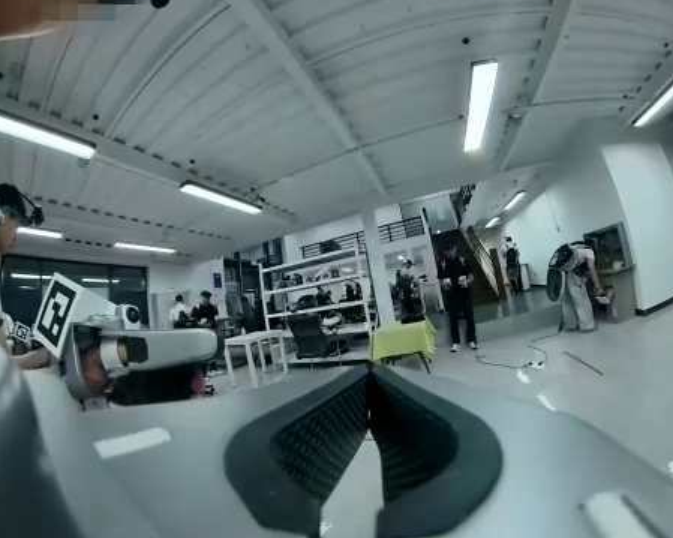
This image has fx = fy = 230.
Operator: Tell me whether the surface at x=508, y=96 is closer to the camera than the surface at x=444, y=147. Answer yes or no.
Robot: Yes.
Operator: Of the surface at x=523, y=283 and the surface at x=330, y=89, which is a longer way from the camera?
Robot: surface at x=523, y=283
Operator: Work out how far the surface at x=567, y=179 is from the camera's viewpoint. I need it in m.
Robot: 2.66
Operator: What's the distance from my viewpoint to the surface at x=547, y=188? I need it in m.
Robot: 3.34
